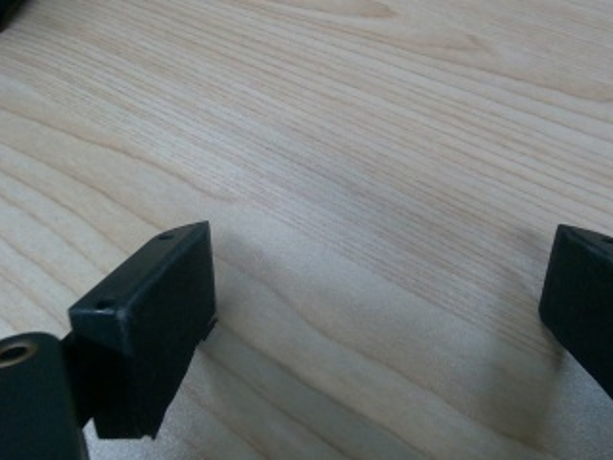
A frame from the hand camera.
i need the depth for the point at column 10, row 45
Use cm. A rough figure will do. 16 cm
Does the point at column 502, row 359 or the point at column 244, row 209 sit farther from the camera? the point at column 244, row 209
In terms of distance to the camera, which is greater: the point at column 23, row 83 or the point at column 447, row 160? the point at column 23, row 83
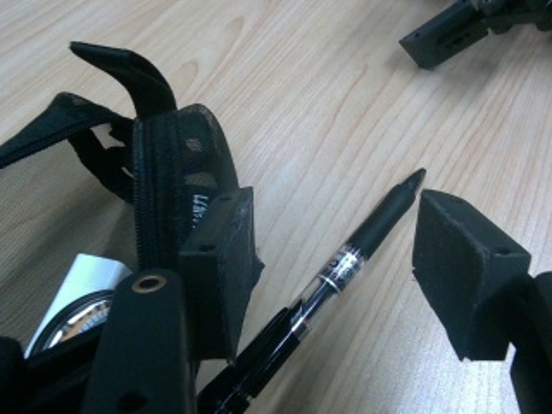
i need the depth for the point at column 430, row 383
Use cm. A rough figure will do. 13 cm
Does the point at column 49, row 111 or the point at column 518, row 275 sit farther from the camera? the point at column 49, row 111
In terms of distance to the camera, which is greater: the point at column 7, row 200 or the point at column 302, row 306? the point at column 7, row 200
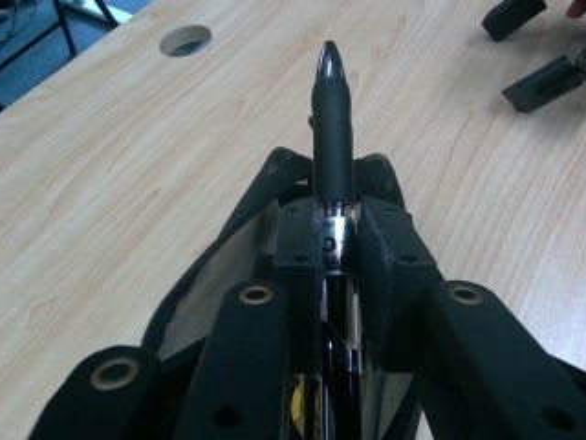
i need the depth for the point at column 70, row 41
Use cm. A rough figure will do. 136 cm
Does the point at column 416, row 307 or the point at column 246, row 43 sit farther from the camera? the point at column 246, row 43
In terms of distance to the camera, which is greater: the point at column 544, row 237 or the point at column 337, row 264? the point at column 544, row 237
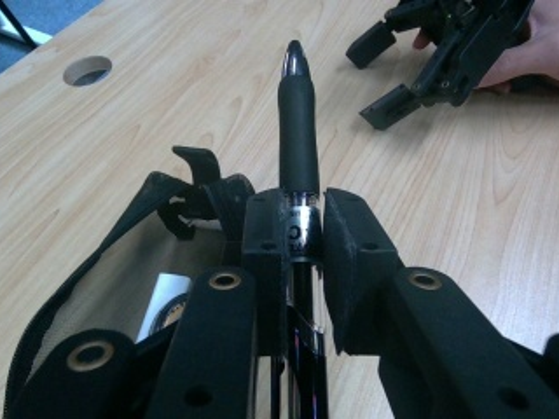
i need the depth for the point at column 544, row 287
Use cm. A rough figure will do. 23 cm
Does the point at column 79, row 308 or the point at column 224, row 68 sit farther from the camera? the point at column 224, row 68
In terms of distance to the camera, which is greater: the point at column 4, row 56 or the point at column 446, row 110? the point at column 4, row 56
